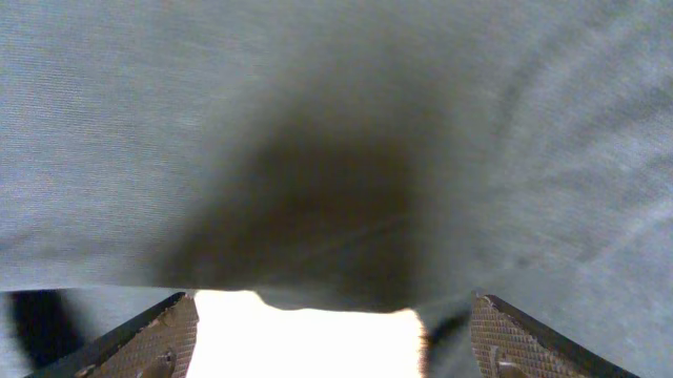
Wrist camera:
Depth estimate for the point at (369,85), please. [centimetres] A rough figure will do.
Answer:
~13 cm.
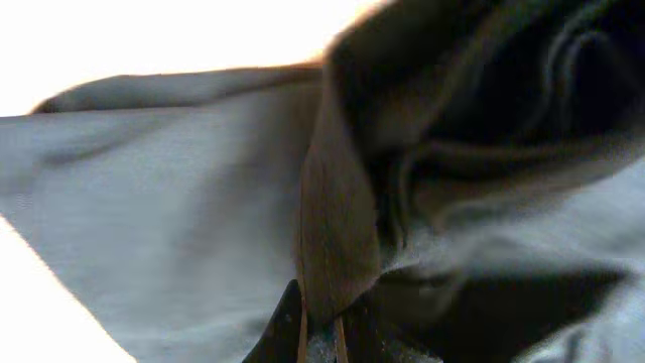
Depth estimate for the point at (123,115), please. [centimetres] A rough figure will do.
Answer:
~16 cm.
